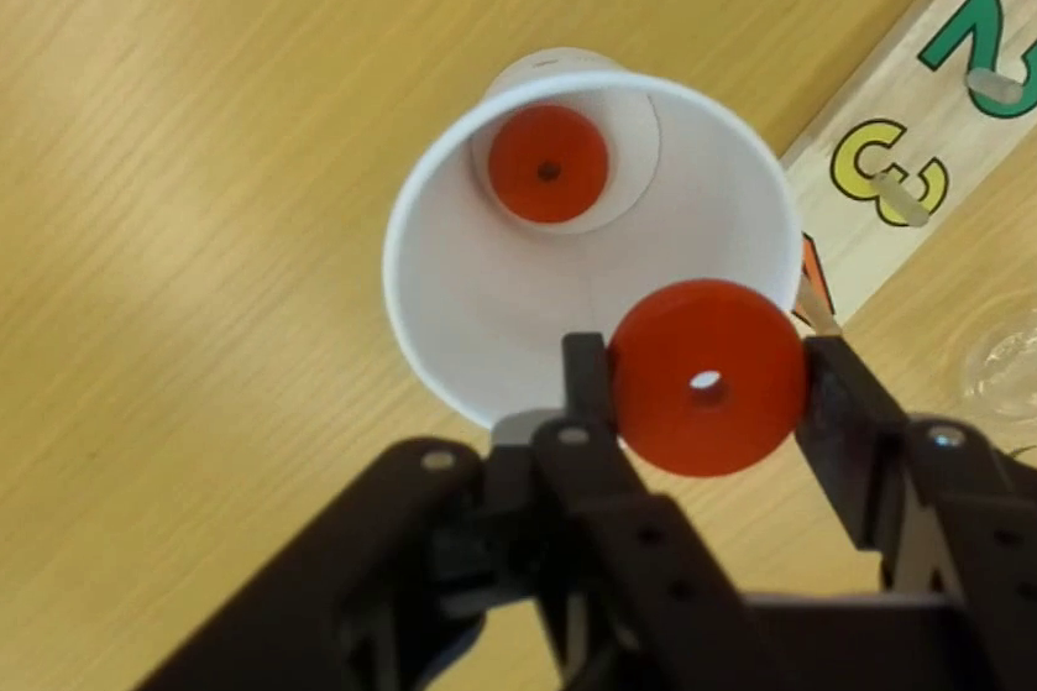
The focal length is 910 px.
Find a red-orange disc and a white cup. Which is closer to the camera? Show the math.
Red-orange disc: at (706, 346), depth ~ 15.0 cm
White cup: at (503, 281), depth ~ 25.6 cm
Depths: 15.0 < 25.6
Closer to the camera: red-orange disc
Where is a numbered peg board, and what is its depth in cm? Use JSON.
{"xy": [1019, 19], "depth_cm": 27.2}
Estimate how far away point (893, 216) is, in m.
0.296
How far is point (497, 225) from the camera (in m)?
0.278
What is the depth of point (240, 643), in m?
0.087
